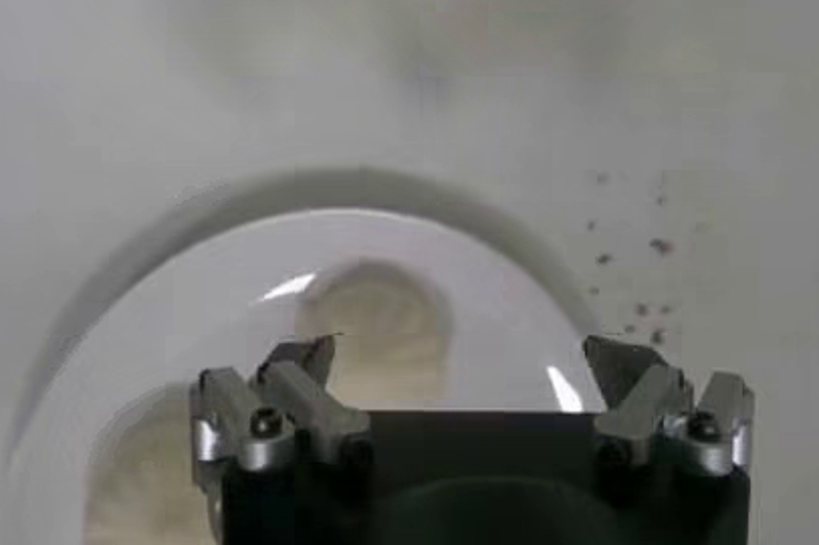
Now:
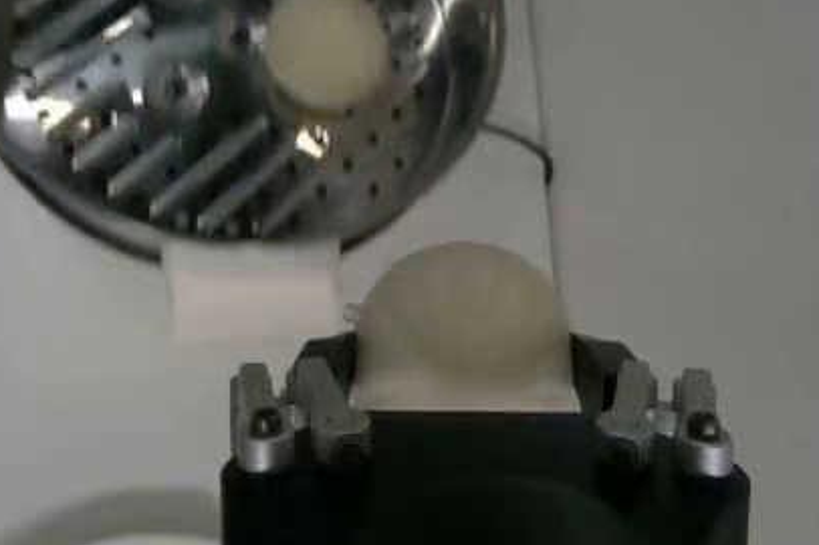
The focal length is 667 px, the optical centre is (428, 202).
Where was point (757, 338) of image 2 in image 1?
out of view
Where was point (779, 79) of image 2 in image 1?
out of view
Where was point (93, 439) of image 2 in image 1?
[311, 78]
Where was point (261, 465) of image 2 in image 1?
on the gripper
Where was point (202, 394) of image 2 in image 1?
[437, 47]
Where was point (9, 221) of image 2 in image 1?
out of view
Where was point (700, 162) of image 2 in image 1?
out of view
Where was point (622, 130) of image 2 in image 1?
out of view
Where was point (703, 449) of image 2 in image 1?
on the gripper
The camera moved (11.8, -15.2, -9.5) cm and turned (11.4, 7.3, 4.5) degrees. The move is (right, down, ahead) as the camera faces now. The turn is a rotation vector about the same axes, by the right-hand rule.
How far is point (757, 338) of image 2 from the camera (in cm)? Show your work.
In image 1: out of view, so can't triangulate
Depth by eye ≈ 66.8 cm
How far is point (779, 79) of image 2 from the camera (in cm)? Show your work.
In image 1: out of view, so can't triangulate
Depth by eye ≈ 76.2 cm
